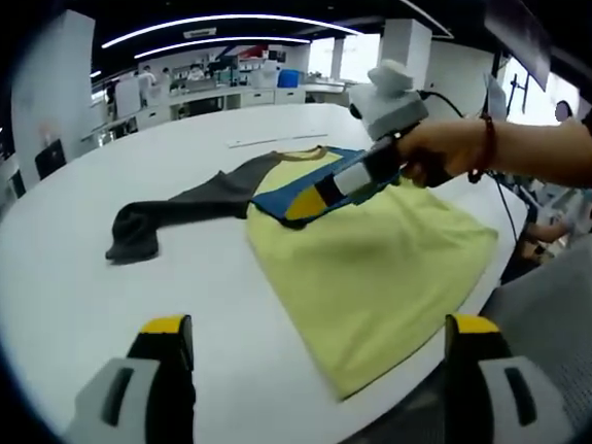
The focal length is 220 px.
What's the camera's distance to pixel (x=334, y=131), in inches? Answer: Pixel (x=334, y=131) sits about 26.2 inches away.
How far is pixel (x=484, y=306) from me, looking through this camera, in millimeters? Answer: About 174 millimeters.
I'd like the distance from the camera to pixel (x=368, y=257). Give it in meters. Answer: The camera is 0.242 meters from pixel (x=368, y=257).
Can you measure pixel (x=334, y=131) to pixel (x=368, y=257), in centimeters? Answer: Around 54.4 centimeters.
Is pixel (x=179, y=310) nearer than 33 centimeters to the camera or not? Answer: yes
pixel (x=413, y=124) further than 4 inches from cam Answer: yes
